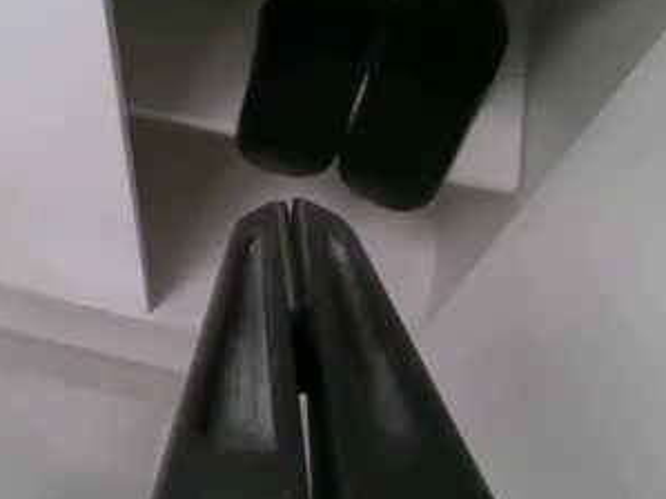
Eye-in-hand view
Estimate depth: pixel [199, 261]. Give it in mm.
Roughly 688 millimetres
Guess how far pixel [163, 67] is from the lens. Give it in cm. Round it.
Roughly 51 centimetres
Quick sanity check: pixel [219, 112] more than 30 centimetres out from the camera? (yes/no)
Yes
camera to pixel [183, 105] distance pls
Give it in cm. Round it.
Roughly 50 centimetres
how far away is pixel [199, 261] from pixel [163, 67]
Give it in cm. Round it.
Roughly 23 centimetres
